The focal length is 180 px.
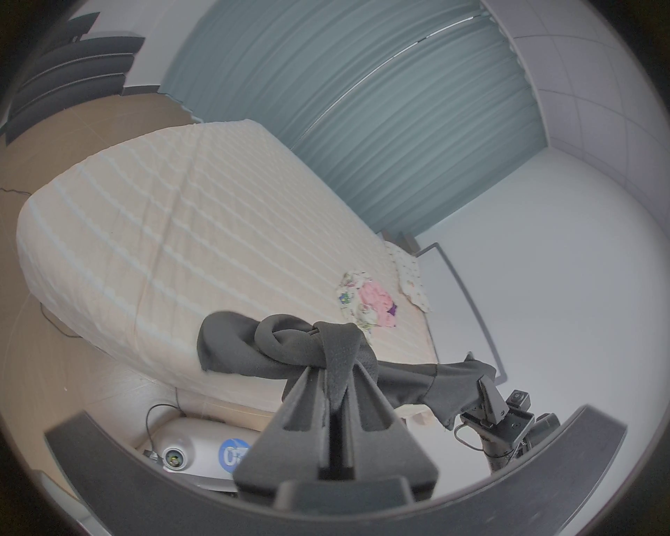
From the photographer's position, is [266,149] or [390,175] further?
[390,175]

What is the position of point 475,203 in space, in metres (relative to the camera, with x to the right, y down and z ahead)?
(1.620, -0.738, 1.671)

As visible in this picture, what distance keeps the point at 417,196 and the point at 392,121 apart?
0.82 meters

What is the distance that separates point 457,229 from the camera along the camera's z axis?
1708 mm

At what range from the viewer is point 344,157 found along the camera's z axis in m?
1.54

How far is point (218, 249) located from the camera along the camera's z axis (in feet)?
1.30

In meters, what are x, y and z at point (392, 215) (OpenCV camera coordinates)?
(0.666, -0.600, 1.962)

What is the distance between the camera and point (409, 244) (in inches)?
78.90

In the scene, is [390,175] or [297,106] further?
[390,175]

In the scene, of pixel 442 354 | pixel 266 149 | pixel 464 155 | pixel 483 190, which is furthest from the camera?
pixel 483 190

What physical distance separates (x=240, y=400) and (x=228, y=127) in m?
1.15

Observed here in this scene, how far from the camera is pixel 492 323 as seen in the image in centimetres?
103.4

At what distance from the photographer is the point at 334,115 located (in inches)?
50.03

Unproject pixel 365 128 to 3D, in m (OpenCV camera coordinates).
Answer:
(0.277, -1.228, 1.347)

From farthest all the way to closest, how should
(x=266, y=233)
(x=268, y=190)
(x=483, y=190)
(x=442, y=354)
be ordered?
(x=483, y=190) > (x=442, y=354) > (x=268, y=190) > (x=266, y=233)

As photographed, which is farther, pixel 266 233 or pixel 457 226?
pixel 457 226

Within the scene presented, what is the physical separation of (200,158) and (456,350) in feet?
5.99

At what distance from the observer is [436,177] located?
5.309 feet

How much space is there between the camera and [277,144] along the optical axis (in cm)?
109.5

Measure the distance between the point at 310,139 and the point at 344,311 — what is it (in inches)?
60.93

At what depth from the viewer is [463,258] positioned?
1.50m

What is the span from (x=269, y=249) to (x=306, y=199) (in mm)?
509

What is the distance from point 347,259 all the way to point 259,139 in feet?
2.96
